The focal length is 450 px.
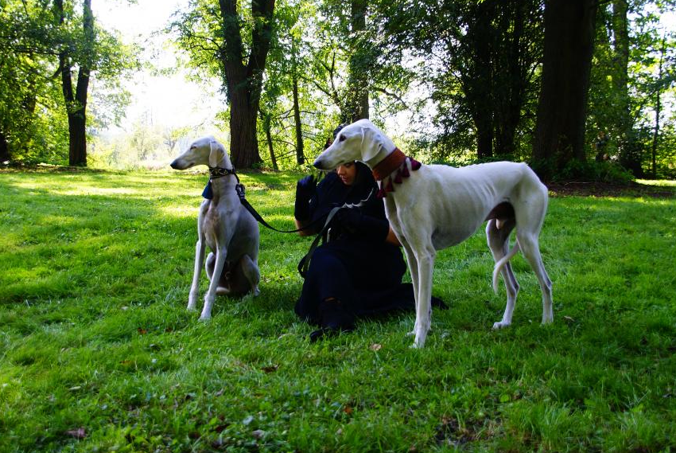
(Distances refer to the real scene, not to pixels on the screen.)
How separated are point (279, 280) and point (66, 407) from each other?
297 cm

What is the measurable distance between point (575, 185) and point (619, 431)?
1072 cm

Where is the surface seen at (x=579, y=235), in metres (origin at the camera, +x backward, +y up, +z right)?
(-7.04, -0.14, 3.72)

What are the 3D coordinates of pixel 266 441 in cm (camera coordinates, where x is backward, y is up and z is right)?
(-230, -110, -36)

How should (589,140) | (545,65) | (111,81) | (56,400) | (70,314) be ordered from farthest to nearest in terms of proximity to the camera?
(111,81) > (589,140) > (545,65) > (70,314) > (56,400)

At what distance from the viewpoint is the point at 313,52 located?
2294cm

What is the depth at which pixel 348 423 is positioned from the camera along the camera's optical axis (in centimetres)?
240

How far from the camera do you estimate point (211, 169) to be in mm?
4353

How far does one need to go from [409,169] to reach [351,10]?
13.8 meters

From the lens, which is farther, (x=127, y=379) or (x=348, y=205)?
(x=348, y=205)

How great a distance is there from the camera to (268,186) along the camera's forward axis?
44.5 feet

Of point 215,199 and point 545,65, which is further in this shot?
point 545,65

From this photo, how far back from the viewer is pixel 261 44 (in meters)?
17.7

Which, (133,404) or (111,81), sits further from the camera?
(111,81)

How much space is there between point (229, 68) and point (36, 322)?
49.4 ft

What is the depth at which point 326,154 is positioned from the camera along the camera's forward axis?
319cm

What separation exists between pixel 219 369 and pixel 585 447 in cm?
220

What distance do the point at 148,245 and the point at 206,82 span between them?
24.3 metres

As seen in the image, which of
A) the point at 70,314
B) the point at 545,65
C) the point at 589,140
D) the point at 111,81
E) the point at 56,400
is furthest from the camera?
the point at 111,81

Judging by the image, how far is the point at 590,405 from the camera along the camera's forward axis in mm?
2512

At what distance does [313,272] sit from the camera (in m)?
4.07

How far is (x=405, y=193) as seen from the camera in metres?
3.35

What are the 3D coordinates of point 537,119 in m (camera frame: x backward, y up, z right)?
(-12.12, 2.85, 5.29)
